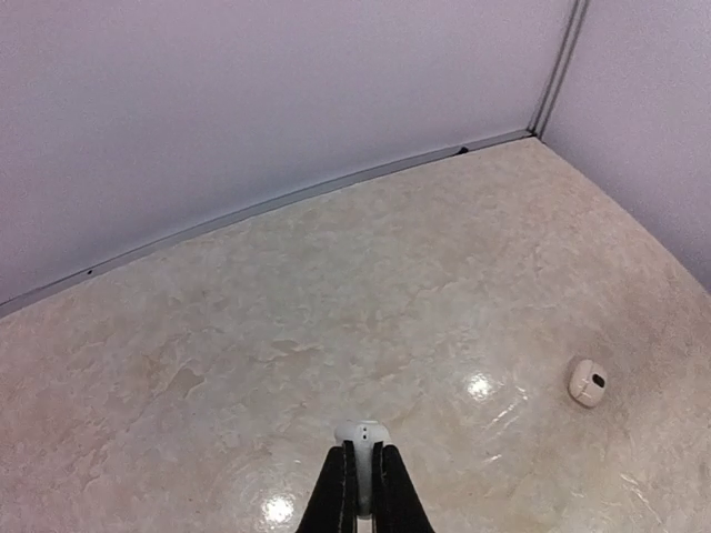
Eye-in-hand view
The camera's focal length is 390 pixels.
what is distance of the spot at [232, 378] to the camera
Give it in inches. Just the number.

14.6

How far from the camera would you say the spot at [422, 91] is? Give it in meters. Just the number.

0.580

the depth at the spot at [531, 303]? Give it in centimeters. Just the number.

46.3

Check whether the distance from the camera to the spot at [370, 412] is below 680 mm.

Yes.

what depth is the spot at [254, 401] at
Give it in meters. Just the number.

0.357

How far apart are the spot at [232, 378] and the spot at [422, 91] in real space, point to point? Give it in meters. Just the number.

0.500

